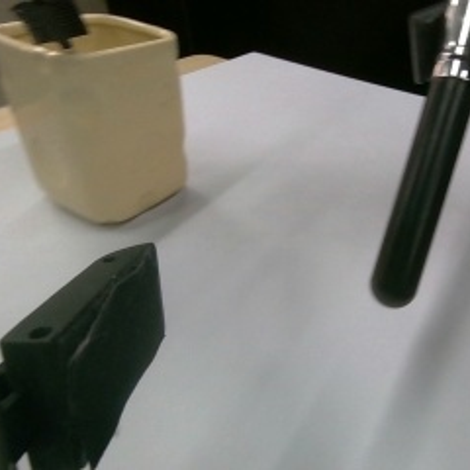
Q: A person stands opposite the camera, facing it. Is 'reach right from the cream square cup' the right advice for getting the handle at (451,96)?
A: No
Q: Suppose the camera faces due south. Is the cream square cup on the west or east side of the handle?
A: East
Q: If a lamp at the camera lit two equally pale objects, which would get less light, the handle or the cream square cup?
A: The cream square cup
